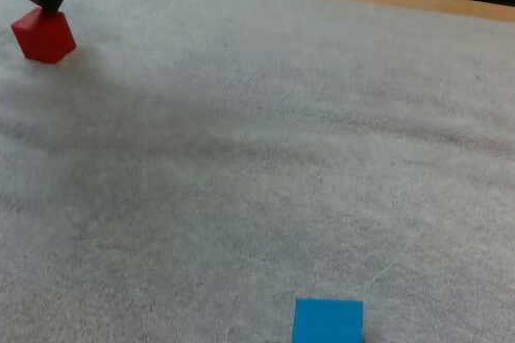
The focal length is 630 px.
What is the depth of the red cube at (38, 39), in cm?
63.0
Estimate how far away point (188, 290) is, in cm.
42.9
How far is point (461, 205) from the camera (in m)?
0.458
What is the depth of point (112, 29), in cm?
66.9
